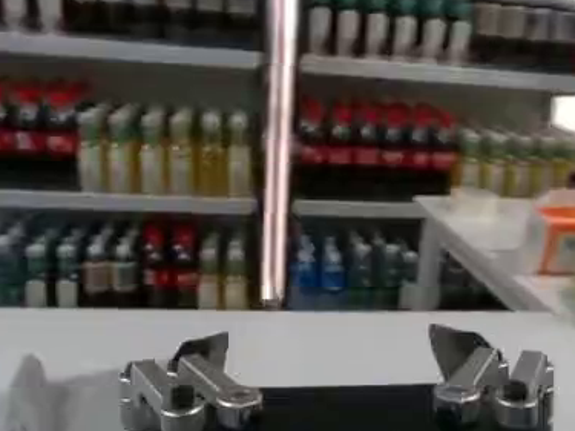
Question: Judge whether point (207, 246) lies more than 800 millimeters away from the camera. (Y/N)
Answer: Y

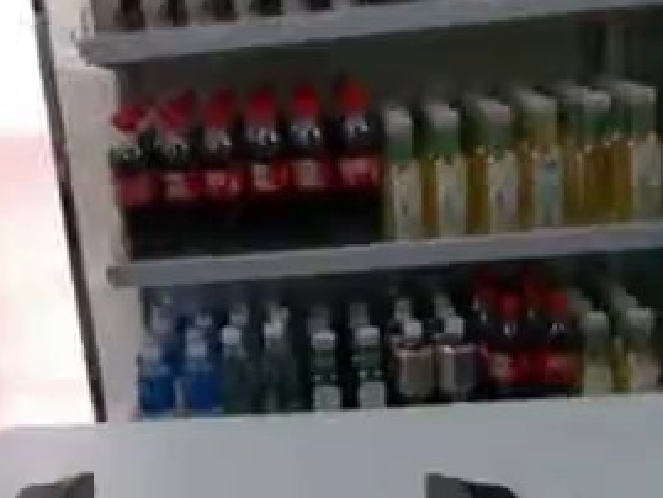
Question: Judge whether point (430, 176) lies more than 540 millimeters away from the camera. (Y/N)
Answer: Y

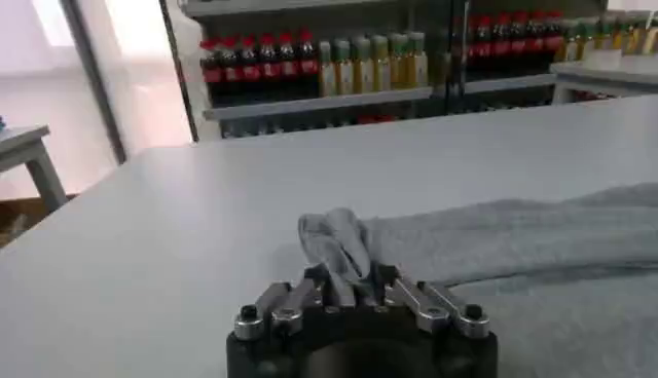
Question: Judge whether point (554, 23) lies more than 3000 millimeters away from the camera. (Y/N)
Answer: N

